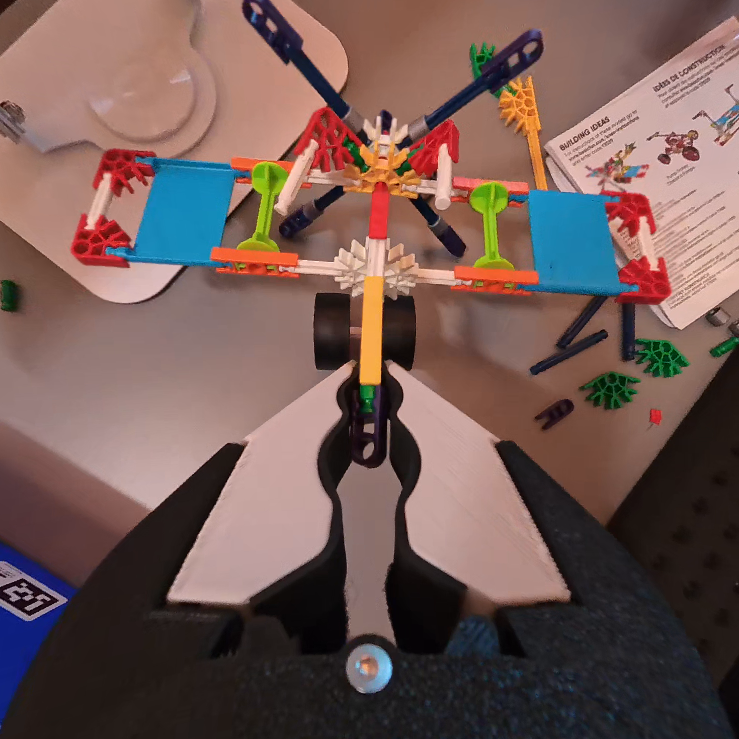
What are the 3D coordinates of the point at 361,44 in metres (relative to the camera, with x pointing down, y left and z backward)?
(-0.212, 0.004, -0.295)

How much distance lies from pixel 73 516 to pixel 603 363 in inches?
13.24

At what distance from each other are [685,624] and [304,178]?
1.021ft

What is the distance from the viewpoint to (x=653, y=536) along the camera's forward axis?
225mm

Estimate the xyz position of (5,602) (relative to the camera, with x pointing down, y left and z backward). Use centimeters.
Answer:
(11.0, 16.8, -18.1)

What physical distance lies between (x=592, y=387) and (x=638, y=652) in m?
0.233

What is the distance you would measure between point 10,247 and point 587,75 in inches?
15.35

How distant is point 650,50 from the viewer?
304mm

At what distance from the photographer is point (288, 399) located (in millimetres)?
248

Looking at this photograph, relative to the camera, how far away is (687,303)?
259 mm

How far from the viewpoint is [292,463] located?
88 mm

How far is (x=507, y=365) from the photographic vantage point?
0.848ft

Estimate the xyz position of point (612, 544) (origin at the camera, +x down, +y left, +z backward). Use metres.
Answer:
(0.031, -0.043, -0.067)

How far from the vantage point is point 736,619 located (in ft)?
0.706

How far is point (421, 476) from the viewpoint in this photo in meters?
0.084

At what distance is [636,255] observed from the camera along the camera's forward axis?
0.263 metres
